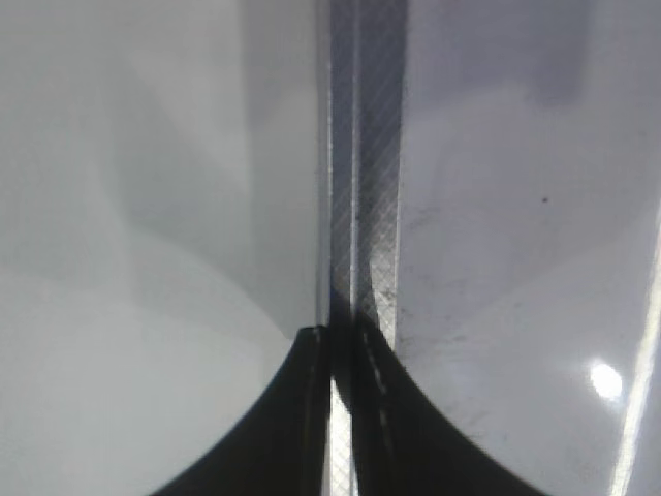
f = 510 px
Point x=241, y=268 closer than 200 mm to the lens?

Yes

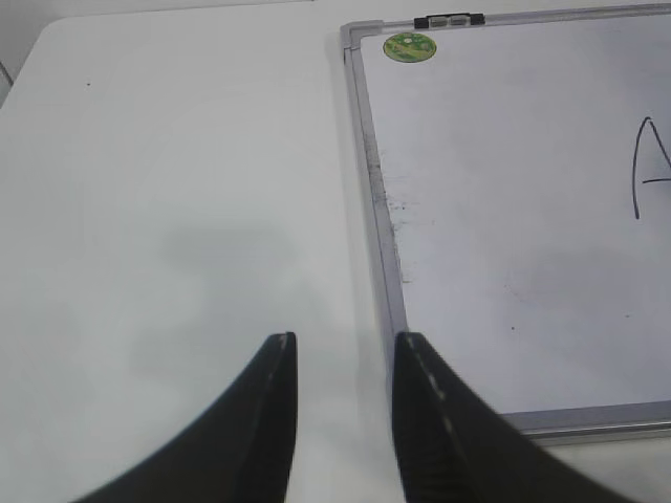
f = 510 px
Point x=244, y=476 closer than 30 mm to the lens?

No

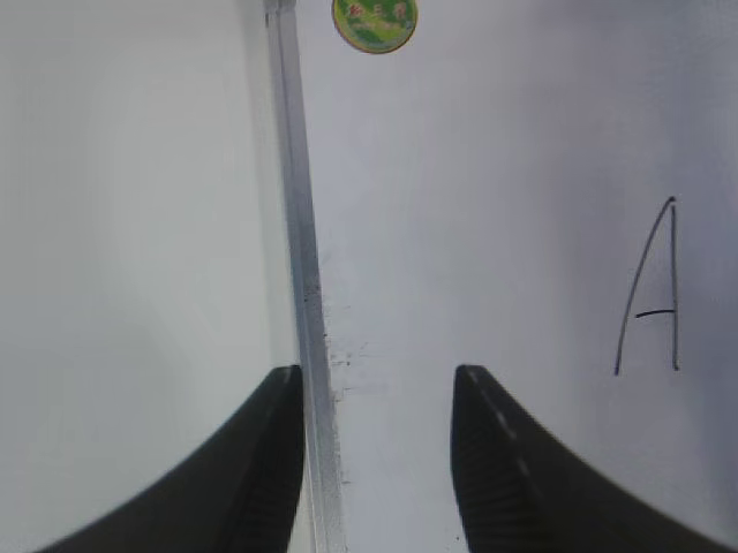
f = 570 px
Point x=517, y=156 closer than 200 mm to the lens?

No

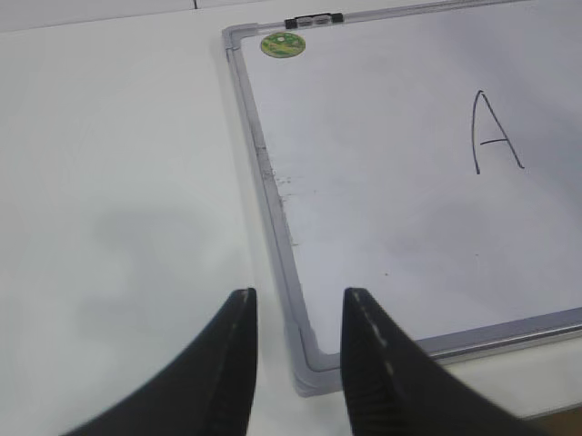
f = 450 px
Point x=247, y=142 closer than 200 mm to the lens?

No

